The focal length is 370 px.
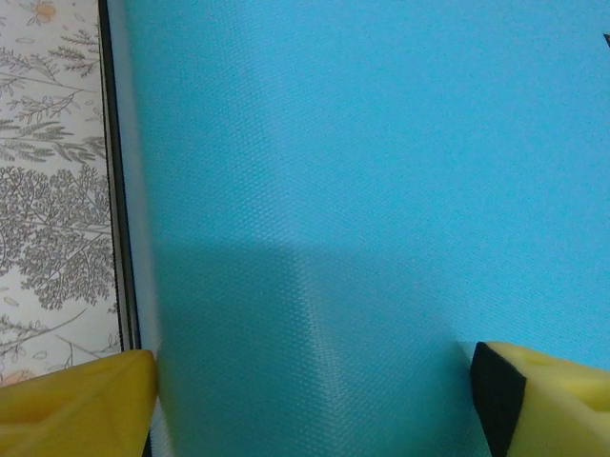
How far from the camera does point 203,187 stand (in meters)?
0.09

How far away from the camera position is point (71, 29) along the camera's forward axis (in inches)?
12.48

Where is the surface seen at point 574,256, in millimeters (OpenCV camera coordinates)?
(97, 10, 133)

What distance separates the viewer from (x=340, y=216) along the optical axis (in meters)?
0.10

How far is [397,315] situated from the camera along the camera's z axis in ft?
0.32

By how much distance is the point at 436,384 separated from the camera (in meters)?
0.10

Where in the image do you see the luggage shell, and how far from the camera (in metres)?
(362, 171), 0.108 metres

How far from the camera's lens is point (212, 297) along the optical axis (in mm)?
90

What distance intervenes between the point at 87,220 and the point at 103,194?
23 millimetres

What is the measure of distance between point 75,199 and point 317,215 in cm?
24.4

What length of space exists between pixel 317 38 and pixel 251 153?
50 millimetres

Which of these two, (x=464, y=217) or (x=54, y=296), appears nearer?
(x=464, y=217)

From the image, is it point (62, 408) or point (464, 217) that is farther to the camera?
point (464, 217)

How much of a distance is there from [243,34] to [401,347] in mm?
97

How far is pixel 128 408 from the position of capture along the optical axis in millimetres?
81

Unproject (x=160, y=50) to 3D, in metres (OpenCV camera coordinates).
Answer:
(-0.041, -0.050, 0.102)

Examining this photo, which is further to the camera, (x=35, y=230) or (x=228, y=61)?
(x=35, y=230)

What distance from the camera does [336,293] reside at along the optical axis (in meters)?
0.09
